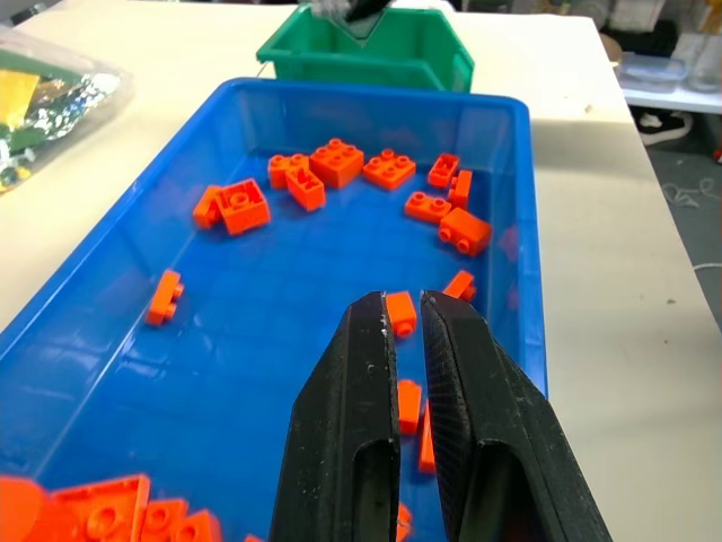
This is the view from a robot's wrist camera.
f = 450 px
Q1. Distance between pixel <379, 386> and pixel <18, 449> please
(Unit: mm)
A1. 211 mm

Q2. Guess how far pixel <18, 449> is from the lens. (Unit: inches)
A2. 7.7 in

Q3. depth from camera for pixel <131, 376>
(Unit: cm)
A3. 24.0 cm

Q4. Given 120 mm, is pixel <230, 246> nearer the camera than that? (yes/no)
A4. no

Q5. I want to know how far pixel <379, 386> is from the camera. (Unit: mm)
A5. 65 mm

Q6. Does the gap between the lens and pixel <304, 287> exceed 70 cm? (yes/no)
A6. no

